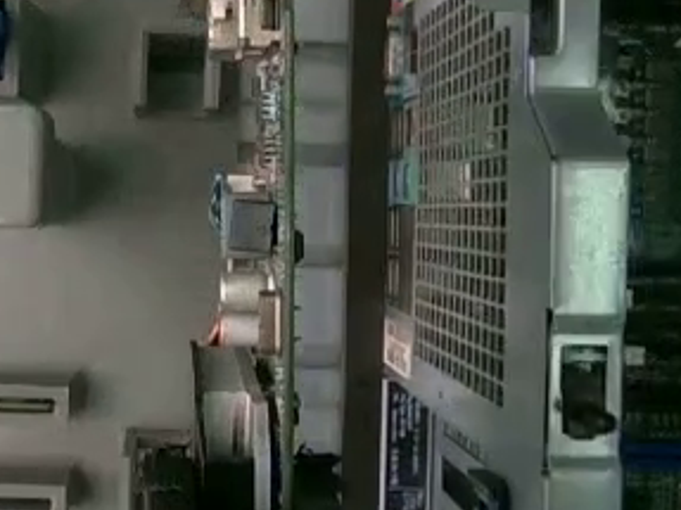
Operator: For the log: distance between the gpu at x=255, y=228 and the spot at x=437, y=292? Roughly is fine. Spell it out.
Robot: fifteen centimetres
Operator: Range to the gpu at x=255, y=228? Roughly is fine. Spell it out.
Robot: fifteen centimetres
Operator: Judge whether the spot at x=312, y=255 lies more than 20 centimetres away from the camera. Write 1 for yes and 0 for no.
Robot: 1
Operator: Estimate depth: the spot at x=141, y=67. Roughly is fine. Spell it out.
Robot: thirty-one centimetres
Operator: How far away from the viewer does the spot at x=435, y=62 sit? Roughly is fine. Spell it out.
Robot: thirty centimetres
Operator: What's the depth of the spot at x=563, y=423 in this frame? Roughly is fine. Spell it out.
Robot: twenty-one centimetres
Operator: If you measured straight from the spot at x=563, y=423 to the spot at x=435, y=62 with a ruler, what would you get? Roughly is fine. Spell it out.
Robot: thirteen centimetres
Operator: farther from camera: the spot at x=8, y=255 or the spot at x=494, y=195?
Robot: the spot at x=8, y=255
